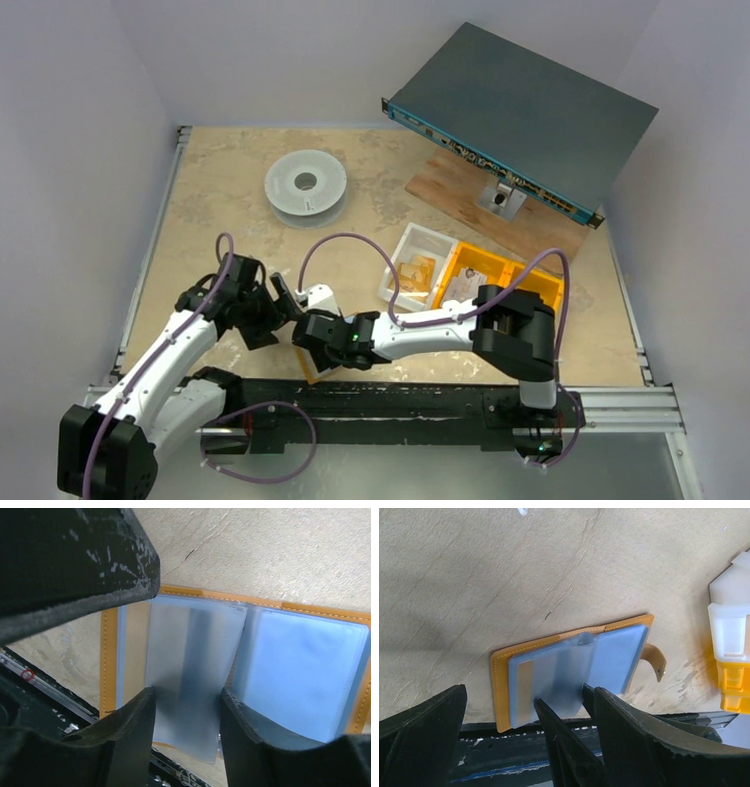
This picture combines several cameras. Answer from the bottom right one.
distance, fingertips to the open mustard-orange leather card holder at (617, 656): 12.6cm
